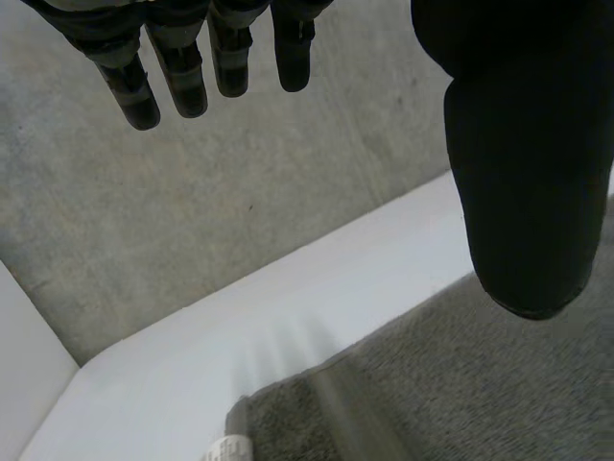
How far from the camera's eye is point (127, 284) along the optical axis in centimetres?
59.7

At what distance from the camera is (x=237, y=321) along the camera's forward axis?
0.478 m

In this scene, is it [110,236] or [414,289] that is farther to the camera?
[110,236]

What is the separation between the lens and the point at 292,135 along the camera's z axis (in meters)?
0.614

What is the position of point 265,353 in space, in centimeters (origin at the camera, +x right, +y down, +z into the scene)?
(-4.2, 12.0, 37.4)

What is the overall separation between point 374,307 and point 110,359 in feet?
1.359

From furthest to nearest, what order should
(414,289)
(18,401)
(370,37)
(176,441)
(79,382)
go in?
(370,37)
(79,382)
(18,401)
(414,289)
(176,441)

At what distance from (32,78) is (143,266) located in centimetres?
30.5

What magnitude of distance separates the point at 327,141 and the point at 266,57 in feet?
0.531

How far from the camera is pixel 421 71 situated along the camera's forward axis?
64.4 cm

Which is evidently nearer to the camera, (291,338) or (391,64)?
(291,338)

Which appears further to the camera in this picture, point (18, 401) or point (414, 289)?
point (18, 401)

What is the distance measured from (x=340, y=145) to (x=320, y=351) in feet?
1.289

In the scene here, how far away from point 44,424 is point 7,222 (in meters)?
0.290

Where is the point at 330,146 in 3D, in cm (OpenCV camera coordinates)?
(3.8, -14.6, 63.2)

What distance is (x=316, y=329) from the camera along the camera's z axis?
0.375 metres

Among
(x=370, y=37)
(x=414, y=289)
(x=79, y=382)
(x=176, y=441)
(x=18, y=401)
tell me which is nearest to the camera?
(x=176, y=441)

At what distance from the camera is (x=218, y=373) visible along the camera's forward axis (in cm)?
37.9

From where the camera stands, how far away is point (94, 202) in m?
0.565

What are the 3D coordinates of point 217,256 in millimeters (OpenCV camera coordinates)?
(-150, 38, 622)

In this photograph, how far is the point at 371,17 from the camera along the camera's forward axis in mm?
607

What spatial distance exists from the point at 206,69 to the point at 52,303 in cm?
43.0

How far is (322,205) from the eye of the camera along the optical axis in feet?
2.125
